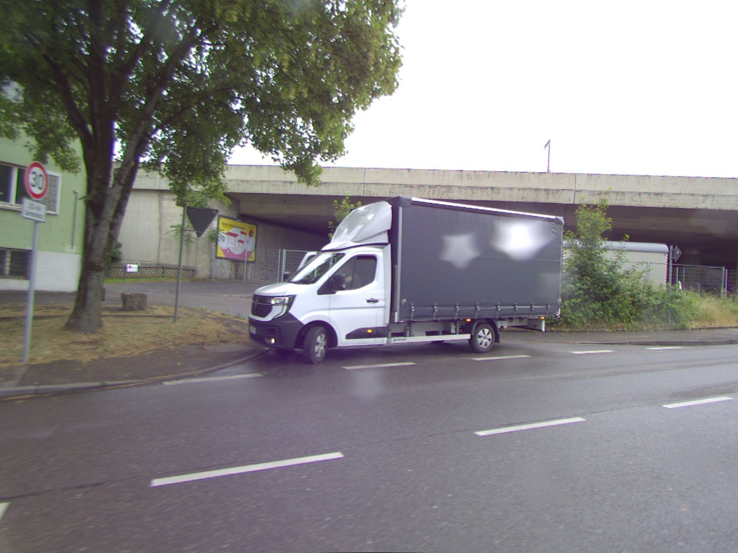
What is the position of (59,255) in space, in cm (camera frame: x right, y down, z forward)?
(-1062, -69, 1576)

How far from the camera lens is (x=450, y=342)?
1164cm

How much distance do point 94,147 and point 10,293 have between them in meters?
7.95

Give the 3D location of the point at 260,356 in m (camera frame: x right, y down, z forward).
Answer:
(-2.08, 1.49, 8.78)

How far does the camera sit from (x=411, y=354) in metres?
9.69

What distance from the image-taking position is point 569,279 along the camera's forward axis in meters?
16.2

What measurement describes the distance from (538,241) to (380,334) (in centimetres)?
485

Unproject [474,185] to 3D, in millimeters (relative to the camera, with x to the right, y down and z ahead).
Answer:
(6334, -5291, 27258)

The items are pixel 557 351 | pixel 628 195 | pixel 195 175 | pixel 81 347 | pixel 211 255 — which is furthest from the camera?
pixel 211 255

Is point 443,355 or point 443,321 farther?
point 443,321

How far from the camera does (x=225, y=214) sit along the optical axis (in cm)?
3123

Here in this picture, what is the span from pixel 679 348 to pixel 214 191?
1379 centimetres

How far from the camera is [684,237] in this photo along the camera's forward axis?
3154cm

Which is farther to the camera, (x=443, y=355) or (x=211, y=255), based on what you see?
(x=211, y=255)

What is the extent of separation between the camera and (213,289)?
22856 millimetres

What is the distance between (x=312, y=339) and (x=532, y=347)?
18.8ft

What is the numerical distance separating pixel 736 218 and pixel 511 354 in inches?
1050

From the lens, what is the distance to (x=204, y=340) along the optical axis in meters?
9.67

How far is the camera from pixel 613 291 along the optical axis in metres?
16.0

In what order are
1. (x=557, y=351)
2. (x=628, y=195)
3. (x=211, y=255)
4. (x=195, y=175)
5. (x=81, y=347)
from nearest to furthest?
1. (x=81, y=347)
2. (x=557, y=351)
3. (x=195, y=175)
4. (x=628, y=195)
5. (x=211, y=255)

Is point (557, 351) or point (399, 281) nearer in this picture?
point (399, 281)

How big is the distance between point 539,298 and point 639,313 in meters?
7.19

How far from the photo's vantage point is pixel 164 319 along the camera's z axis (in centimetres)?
1107
